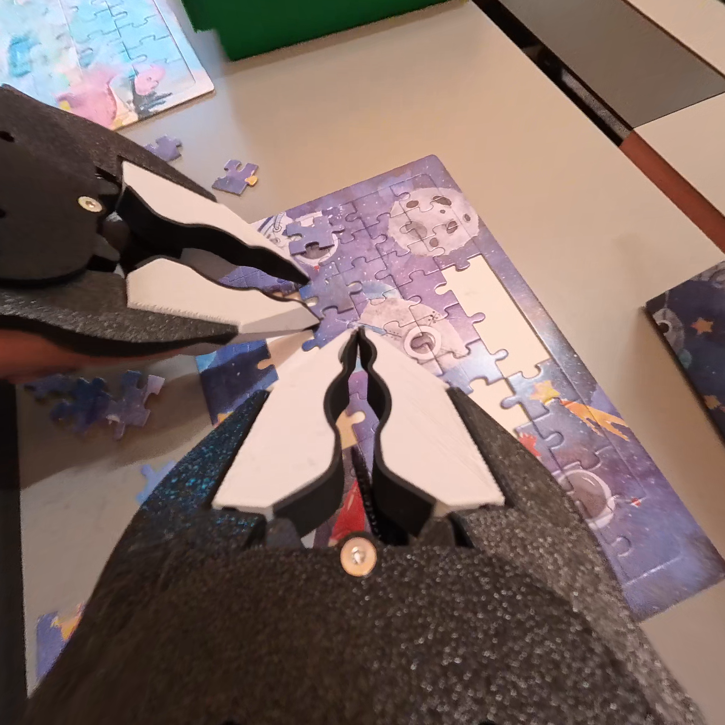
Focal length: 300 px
depth reading for the spot at (460, 522): 0.060 metres
camera depth of the spot at (647, 414): 0.167 metres
the spot at (118, 114) z distance from camera: 0.277 metres
the spot at (338, 278) / the spot at (422, 464) distance: 0.162 metres
distance the spot at (691, 245) to the spot at (460, 522): 0.261 metres
depth reading for the spot at (691, 245): 0.198 metres
direct distance the spot at (647, 414)–the spot at (118, 114): 0.470 metres
measured depth of the spot at (338, 278): 0.209 metres
